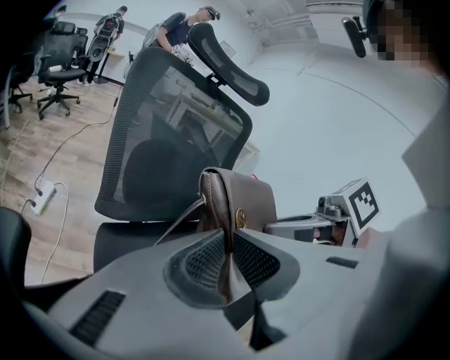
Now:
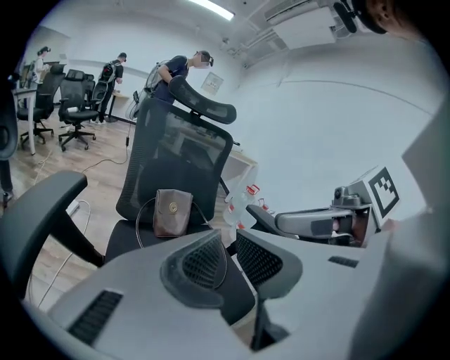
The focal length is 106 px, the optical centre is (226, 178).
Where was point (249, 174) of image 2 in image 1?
[249, 162]
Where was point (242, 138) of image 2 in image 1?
hidden
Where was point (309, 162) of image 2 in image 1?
[314, 165]
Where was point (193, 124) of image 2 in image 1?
[206, 93]
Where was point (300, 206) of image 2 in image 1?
[296, 206]
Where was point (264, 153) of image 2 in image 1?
[269, 143]
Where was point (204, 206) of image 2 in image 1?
hidden
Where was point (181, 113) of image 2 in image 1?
[195, 76]
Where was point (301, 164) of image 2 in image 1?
[306, 165]
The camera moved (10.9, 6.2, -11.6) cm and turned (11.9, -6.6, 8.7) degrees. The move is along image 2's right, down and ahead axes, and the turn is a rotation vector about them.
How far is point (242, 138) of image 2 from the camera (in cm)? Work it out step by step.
Match in image 1: hidden, so can't triangulate
Depth by eye: about 175.9 cm
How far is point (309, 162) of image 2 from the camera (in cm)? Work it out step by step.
Match in image 1: (314, 165)
Lens distortion: too large to triangulate
Depth by eye: about 85.7 cm
